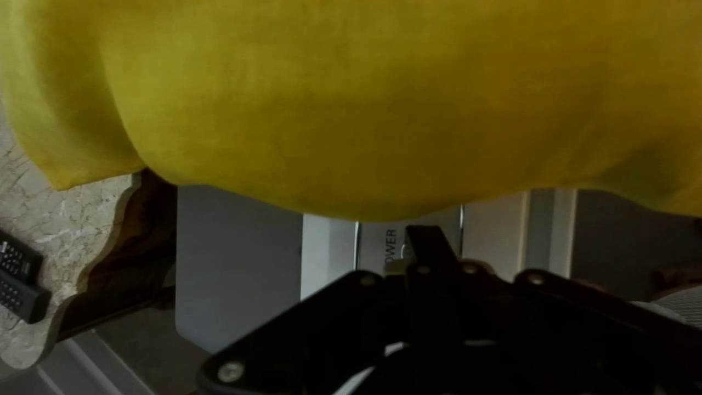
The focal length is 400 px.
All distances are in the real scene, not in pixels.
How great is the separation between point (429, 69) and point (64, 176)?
26.7 centimetres

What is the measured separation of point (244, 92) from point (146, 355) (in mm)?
1447

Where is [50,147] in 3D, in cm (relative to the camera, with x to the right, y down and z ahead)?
(-16.0, -2.8, 21.3)

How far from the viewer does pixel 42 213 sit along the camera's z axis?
60.0cm

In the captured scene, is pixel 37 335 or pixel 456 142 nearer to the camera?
pixel 456 142

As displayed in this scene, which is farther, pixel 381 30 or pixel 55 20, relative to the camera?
pixel 55 20

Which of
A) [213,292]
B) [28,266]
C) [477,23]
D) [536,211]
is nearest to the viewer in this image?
[477,23]

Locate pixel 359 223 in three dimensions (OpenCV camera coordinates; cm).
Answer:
(0.3, 1.0, 18.2)

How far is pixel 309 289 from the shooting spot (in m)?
0.188

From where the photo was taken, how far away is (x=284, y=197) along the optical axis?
11.0 cm

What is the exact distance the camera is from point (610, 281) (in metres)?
0.901

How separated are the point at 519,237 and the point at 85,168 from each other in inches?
9.09

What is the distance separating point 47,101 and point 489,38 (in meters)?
0.148

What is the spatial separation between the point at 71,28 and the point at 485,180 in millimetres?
116

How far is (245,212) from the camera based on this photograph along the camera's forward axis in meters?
0.242

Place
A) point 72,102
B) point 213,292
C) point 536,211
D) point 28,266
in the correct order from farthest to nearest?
point 28,266
point 213,292
point 536,211
point 72,102

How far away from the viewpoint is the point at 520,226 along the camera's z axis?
17.7cm

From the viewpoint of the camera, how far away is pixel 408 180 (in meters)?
0.097

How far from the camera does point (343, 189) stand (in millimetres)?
104

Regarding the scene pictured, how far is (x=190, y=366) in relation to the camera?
1239 millimetres

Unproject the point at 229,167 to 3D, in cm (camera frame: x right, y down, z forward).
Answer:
(-3.1, -0.8, 10.1)

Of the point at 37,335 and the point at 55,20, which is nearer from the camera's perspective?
the point at 55,20

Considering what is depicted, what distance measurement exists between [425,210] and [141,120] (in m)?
0.081
